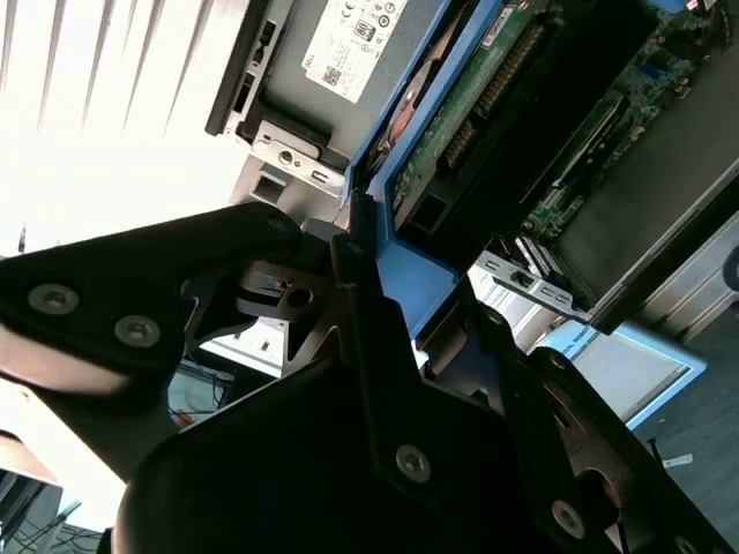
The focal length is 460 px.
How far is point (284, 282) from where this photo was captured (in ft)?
0.354

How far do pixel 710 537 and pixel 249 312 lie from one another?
102 mm

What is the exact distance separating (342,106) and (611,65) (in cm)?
22.6

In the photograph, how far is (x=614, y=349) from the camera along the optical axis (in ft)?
1.893

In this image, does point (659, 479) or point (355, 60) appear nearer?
point (659, 479)

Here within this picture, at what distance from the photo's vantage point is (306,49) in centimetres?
29.0

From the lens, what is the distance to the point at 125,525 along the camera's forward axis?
2.03 inches

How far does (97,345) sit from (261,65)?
265mm

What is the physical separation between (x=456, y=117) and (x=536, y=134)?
0.023 m

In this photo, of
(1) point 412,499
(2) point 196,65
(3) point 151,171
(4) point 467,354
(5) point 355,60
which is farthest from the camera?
(3) point 151,171

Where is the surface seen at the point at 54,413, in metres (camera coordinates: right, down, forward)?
(-0.044, 0.020, 0.063)

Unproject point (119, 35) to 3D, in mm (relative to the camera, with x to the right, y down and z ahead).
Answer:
(-236, -227, 428)

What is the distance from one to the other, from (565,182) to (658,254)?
101 mm

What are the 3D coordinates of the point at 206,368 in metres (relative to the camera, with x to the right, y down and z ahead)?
(-0.523, 0.305, 1.470)

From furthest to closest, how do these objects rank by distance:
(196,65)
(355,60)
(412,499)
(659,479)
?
(196,65) → (355,60) → (659,479) → (412,499)

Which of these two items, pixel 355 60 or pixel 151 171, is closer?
pixel 355 60

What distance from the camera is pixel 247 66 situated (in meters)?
0.287

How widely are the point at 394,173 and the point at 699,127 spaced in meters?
0.358

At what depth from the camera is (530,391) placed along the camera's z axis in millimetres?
95

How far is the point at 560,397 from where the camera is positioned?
0.361ft

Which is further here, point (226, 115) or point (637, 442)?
point (226, 115)

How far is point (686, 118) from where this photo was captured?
402 millimetres

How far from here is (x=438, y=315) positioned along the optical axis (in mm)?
137
